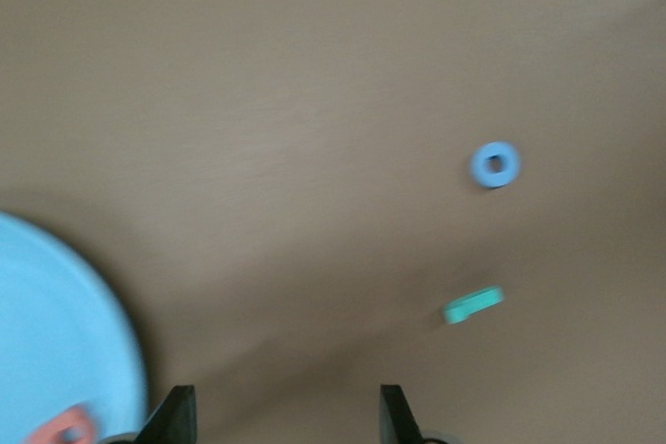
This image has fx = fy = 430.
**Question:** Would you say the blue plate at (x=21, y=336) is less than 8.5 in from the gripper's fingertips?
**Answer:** Yes

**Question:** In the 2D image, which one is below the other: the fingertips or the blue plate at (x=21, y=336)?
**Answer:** The fingertips

